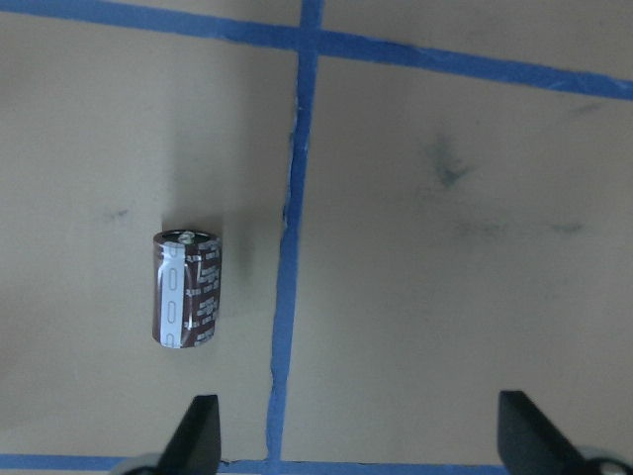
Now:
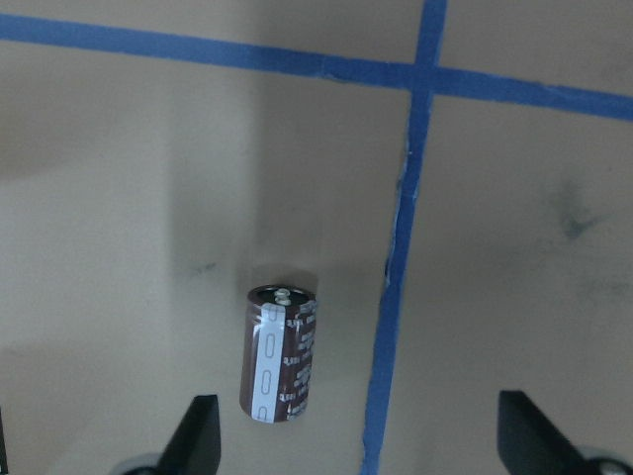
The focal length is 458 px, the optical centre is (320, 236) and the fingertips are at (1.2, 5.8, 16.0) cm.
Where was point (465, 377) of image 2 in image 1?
[359, 311]
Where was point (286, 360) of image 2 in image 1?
[188, 292]
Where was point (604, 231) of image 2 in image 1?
[476, 179]
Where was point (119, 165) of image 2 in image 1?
[31, 119]
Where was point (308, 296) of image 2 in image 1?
[210, 237]
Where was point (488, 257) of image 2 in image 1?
[374, 203]
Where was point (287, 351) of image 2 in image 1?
[188, 283]
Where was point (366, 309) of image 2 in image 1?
[268, 250]
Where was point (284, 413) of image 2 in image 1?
[191, 340]
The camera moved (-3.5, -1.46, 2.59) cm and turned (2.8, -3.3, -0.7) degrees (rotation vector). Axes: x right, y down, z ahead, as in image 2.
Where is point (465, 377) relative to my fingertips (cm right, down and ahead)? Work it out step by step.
Match in image 1: (359, 311)
Lens distortion: small
Without the rotation = (359, 311) rotated by (-2.8, 3.3, 0.7) degrees = (385, 335)
Disparity in x = 385 - 465 = -80 px
Pixels from centre = 385 - 320 = 65 px
Depth = (focal length * move right - pixels from centre * move ahead) / disparity = (458 * (-3.5) - 65 * 2.59) / (-80) = (-1603 - 168.35) / (-80) = -1771.35 / (-80) = 22.1 cm
Right of the camera = (x - centre x) * depth / focal length = (465 - 320) * 22.1 / 458 = 7.0 cm
Down from the camera = (y - centre y) * depth / focal length = (377 - 236) * 22.1 / 458 = 6.8 cm
From the fingertips = (right, down, depth) - fingertips = (7.0, 6.8, 22.1) - (1.2, 5.8, 16.0) = (5.8, 1.0, 6.1) cm
Is that point where the fingertips would close? no
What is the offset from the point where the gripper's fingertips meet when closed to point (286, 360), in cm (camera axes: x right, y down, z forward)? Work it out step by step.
Match in image 1: (188, 292)
Lens distortion: small
Without the rotation = (188, 292) rotated by (-2.8, 3.3, 0.7) degrees = (215, 312)
Disparity in x = 215 - 286 = -71 px
Pixels from centre = 215 - 320 = -105 px
Depth = (focal length * move right - pixels from centre * move ahead) / disparity = (458 * (-3.5) - (-105) * 2.59) / (-71) = (-1603 - (-271.95)) / (-71) = -1331.05 / (-71) = 18.7 cm
Right of the camera = (x - centre x) * depth / focal length = (286 - 320) * 18.7 / 458 = -1.4 cm
Down from the camera = (y - centre y) * depth / focal length = (360 - 236) * 18.7 / 458 = 5.1 cm
From the fingertips = (right, down, depth) - fingertips = (-1.4, 5.1, 18.7) - (1.2, 5.8, 16.0) = (-2.6, -0.7, 2.7) cm
Is that point where the fingertips would close? no
